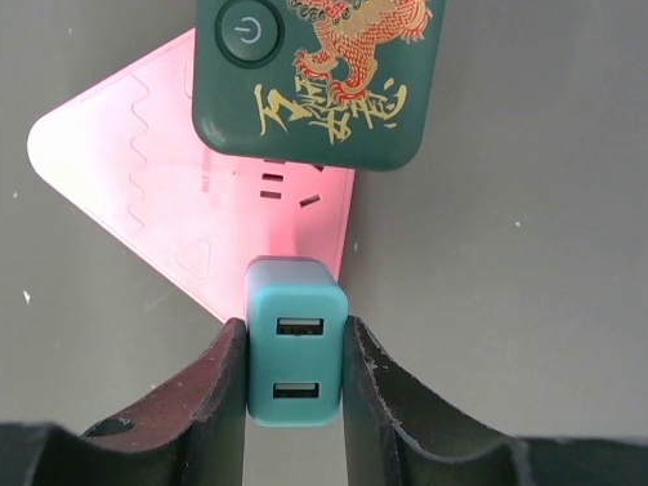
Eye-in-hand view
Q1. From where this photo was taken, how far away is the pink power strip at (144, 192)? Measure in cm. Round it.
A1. 18 cm

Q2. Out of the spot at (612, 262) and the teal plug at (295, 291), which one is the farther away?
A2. The spot at (612, 262)

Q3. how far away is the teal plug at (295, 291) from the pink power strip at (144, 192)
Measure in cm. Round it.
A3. 9 cm

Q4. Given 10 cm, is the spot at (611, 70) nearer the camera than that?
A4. No

